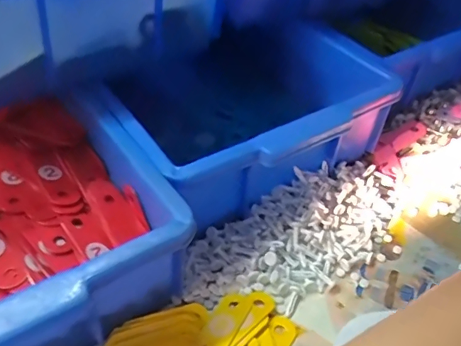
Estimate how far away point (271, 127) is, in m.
0.392
